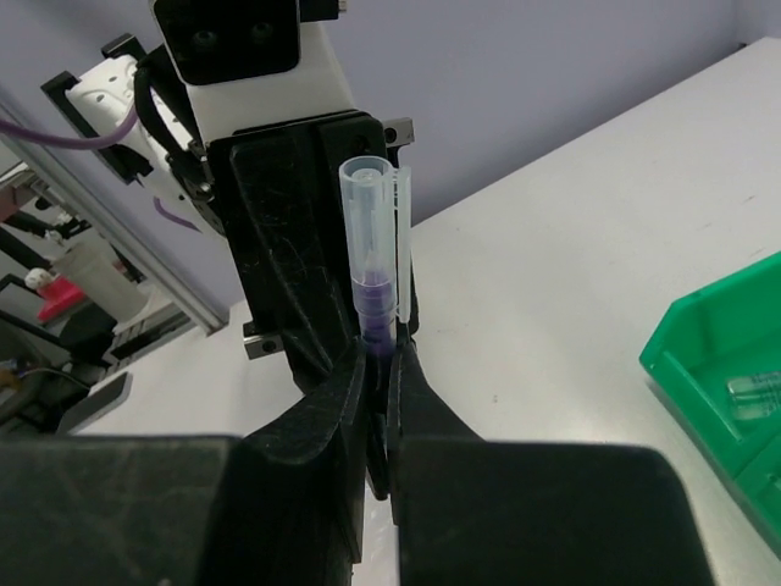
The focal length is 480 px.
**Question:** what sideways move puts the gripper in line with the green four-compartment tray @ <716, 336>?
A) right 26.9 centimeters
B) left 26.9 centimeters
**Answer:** A

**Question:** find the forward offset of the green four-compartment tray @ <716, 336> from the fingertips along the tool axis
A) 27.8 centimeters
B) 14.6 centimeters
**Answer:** B

